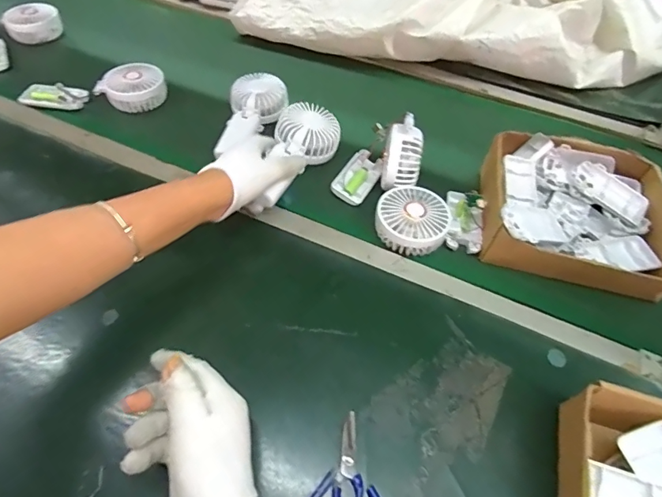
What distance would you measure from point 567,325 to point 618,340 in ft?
0.170

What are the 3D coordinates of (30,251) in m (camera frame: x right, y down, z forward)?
(-0.242, 0.002, 0.346)

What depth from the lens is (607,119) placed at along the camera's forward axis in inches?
28.01

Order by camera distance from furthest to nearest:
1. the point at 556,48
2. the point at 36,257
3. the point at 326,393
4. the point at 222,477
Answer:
the point at 556,48 → the point at 326,393 → the point at 36,257 → the point at 222,477

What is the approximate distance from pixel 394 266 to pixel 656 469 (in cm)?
28.0

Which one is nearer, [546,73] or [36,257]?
[36,257]

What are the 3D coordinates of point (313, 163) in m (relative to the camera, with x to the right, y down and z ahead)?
(-0.024, -0.117, 0.577)

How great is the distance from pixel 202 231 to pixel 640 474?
473 mm

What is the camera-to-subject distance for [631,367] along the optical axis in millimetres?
449

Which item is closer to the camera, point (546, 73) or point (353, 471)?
point (353, 471)

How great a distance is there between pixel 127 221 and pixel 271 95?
34.2 centimetres

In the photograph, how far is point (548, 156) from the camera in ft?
1.869

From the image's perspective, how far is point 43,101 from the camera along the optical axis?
63.7 centimetres

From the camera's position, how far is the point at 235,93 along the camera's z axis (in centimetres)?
64.1

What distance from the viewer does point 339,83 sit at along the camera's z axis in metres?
0.772

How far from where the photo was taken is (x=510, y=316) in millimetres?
473

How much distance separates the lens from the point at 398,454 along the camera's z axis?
1.289 feet

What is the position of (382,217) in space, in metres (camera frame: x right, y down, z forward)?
(0.061, -0.038, 0.515)

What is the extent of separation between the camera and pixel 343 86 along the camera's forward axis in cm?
77.1

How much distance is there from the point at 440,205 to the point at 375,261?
0.106 metres

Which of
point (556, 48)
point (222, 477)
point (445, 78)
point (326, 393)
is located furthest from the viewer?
point (445, 78)

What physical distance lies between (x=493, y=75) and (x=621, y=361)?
527 mm

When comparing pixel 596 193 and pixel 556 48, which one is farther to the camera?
pixel 556 48
